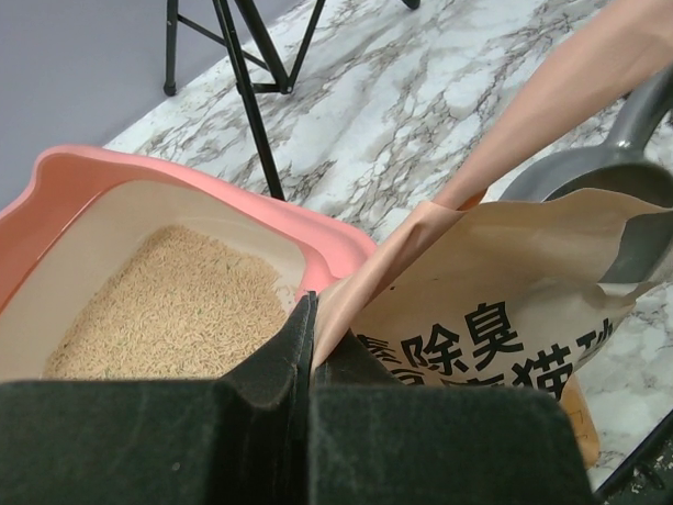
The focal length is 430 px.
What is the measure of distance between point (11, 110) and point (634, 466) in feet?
2.53

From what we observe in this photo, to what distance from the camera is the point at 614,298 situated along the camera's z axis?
169 mm

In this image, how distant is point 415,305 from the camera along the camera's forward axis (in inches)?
5.66

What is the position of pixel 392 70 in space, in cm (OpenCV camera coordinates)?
(7.2, -23.2, 54.8)

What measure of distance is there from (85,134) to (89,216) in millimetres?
275

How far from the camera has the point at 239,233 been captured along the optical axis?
473 mm

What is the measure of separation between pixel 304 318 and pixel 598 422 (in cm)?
28.0

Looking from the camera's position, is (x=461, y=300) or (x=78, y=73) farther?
(x=78, y=73)

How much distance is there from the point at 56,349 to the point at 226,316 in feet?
0.65

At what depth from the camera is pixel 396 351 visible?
149mm

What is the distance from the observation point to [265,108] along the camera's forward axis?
584mm

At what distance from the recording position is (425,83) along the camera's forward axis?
1.698ft

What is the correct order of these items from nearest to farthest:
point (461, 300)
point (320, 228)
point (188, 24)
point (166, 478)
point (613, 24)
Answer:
point (166, 478), point (613, 24), point (461, 300), point (320, 228), point (188, 24)

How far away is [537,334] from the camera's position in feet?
0.54

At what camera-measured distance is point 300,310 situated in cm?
13.2

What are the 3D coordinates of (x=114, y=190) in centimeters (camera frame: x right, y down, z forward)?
(-22.6, -6.3, 43.7)

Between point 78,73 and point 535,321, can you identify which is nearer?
point 535,321

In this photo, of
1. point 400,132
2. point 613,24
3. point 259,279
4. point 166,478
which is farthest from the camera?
point 400,132

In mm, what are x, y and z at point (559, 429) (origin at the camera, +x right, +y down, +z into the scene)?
(17, 13, 32)

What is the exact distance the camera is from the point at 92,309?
18.35 inches

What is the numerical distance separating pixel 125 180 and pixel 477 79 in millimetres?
400

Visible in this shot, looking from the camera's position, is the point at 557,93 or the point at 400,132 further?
the point at 400,132

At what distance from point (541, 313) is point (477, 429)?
147mm
